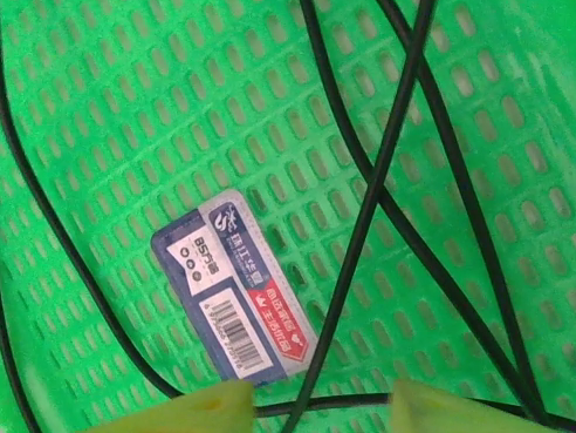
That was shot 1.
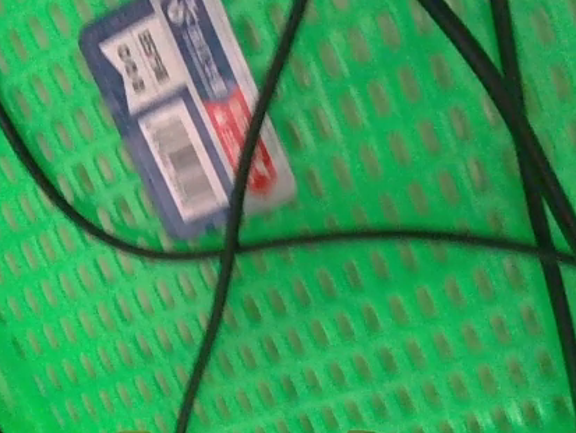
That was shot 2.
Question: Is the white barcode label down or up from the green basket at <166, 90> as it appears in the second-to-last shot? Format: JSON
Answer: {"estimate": "down"}

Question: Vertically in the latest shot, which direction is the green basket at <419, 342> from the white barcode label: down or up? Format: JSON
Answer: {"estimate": "down"}

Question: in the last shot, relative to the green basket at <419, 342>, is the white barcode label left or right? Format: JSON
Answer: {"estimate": "left"}

